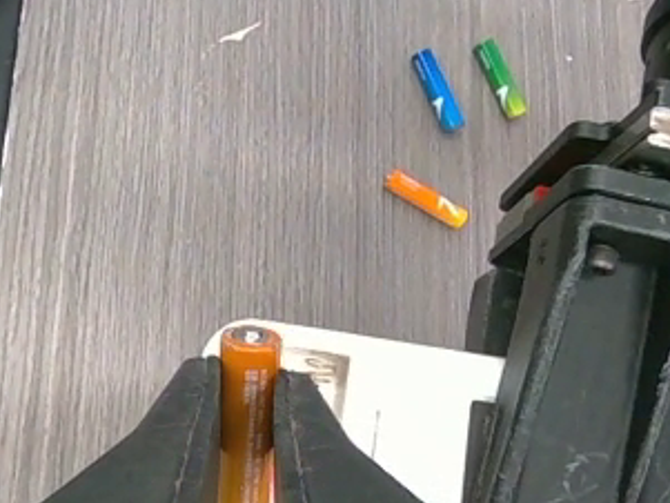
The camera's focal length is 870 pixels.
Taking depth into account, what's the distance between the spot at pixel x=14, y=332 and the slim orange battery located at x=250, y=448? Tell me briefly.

Somewhere around 23.6 cm.

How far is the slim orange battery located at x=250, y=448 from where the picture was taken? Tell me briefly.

13.8 cm or so.

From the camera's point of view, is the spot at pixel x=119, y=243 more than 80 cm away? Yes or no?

No.

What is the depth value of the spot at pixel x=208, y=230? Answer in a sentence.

The spot at pixel x=208, y=230 sits about 38.5 cm away.

